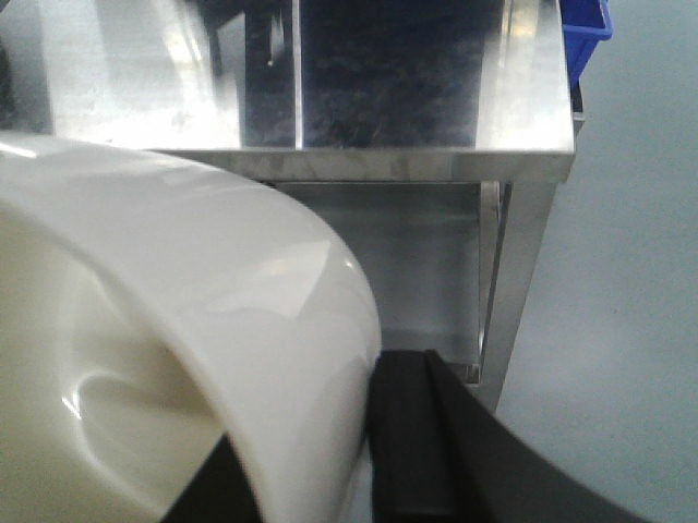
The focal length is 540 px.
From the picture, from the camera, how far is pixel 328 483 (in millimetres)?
88

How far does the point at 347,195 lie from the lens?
1.46 metres

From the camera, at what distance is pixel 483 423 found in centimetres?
8.6

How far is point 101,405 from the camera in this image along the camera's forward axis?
0.17 metres

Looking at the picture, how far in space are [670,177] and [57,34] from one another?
1.28m

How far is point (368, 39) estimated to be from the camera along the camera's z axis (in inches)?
21.40

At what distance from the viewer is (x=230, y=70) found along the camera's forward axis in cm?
53.6

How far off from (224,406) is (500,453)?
3.9cm

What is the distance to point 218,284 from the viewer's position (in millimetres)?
82

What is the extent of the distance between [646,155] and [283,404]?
4.848 ft

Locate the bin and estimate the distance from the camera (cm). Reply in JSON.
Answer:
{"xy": [164, 328], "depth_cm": 7.2}

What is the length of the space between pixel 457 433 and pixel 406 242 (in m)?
1.24

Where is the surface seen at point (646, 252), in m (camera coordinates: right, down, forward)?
(0.645, 0.019, 1.193)

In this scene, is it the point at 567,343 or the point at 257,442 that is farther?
the point at 567,343

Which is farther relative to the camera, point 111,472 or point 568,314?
point 568,314

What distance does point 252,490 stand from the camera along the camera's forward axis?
7.3 centimetres

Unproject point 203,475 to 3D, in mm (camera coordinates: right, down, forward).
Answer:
(-20, 32, 76)

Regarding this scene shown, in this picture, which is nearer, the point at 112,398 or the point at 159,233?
the point at 159,233
